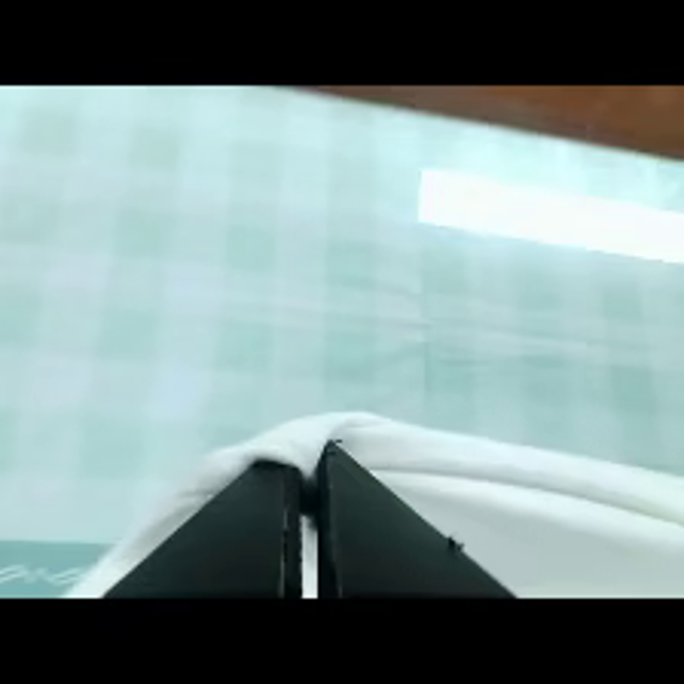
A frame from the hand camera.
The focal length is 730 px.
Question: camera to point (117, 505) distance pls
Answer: 44.8 cm.

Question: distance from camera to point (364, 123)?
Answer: 60.5 cm.

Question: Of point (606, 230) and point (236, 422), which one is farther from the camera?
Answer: Point (606, 230).

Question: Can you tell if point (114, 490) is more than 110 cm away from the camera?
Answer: No.

